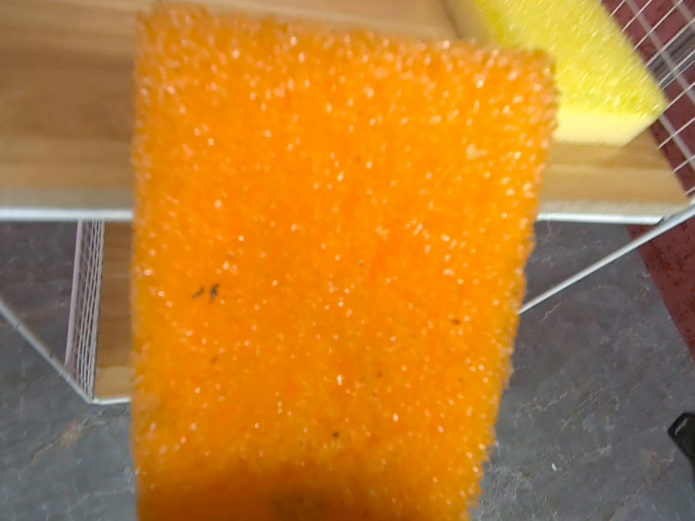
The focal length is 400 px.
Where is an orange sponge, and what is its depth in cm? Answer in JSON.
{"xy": [340, 161], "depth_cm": 5.5}
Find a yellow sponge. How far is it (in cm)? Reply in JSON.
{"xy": [519, 0], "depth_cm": 17.7}
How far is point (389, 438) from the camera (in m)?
0.06
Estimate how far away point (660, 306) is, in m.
0.53
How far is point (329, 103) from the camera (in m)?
0.05
